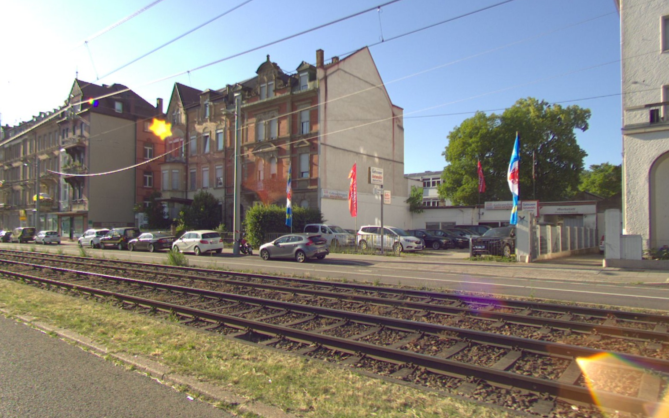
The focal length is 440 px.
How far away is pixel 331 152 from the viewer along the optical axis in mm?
37471

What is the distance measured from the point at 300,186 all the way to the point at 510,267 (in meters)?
21.5

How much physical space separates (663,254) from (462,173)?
134ft

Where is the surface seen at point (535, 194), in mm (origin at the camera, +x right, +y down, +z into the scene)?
(27091, -1944, 60483)

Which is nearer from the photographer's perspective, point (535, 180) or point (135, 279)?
point (135, 279)

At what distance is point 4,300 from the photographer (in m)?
8.19

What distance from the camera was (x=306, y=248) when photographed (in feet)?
73.1

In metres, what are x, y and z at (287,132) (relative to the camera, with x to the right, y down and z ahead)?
(-4.14, -6.46, 38.27)

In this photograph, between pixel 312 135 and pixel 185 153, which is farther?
pixel 185 153

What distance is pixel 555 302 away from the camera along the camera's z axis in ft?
29.2

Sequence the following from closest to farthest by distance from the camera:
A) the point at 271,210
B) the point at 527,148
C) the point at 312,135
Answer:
the point at 271,210, the point at 312,135, the point at 527,148

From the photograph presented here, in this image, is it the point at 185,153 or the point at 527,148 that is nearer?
the point at 185,153

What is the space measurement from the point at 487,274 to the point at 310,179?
69.7ft

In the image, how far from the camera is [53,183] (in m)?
56.8

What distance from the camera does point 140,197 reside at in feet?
179

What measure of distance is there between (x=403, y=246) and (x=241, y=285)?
17.4 m

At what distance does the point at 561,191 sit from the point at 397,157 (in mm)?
32883

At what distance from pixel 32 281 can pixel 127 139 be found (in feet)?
152

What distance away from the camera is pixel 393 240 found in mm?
27870

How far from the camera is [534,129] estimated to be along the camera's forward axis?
2207 inches

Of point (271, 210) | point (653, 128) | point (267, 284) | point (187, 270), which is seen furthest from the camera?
point (271, 210)

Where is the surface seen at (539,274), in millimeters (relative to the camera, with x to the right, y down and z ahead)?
(7840, 2442, 17139)

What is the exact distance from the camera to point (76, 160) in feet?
173
